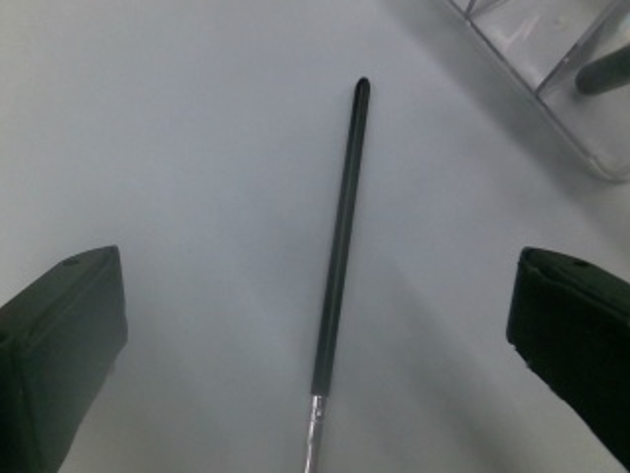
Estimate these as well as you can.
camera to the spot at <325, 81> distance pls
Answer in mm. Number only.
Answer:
167
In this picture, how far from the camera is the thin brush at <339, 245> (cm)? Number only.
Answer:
14.7
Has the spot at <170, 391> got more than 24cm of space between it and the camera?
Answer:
No.
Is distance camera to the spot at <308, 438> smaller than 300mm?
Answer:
Yes.
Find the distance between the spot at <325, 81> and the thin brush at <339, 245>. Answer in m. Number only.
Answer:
0.066
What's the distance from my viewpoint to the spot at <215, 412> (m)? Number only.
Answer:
0.135
